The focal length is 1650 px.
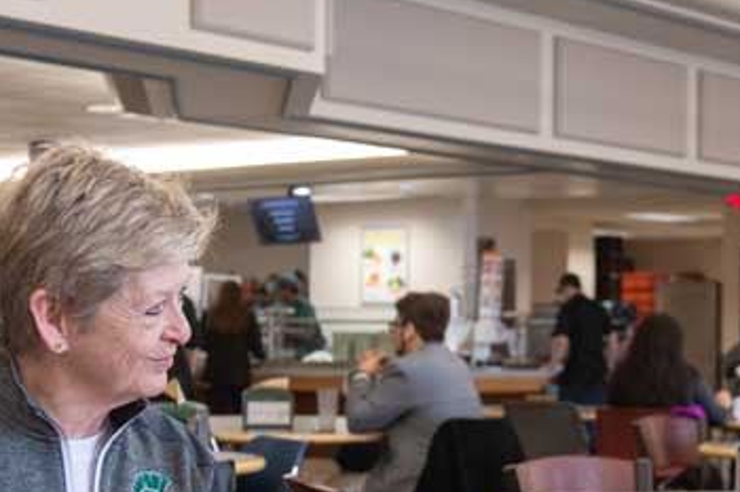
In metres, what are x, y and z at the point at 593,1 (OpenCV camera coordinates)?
(1.08, -1.18, 7.99)

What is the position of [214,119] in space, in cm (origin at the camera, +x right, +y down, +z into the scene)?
(-68, -55, 738)

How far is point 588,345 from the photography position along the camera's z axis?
10.0m

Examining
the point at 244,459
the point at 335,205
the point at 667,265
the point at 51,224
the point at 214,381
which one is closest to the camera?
the point at 51,224

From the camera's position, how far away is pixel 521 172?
1243 centimetres

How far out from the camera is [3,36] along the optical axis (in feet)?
18.9

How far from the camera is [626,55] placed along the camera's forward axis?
9.02 meters

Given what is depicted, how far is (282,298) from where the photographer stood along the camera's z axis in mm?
12654

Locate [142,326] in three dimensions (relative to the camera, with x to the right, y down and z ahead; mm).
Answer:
(-252, 90, 1855)

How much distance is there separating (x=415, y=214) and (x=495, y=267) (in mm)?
1939

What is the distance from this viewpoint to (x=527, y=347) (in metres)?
12.6

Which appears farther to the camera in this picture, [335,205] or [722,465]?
[335,205]

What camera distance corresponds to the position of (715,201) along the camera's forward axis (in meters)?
16.1

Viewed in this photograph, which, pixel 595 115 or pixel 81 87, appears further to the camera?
pixel 81 87

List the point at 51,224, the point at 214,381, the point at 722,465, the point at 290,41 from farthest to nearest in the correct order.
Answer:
the point at 214,381 > the point at 722,465 > the point at 290,41 > the point at 51,224

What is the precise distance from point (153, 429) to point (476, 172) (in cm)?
1069

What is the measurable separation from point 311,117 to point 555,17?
6.21 feet

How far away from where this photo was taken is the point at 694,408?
741 cm

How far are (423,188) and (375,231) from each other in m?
1.61

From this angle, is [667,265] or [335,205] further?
[667,265]

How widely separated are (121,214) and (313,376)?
9113 mm

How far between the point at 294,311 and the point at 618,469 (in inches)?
305

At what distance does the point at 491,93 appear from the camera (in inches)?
323
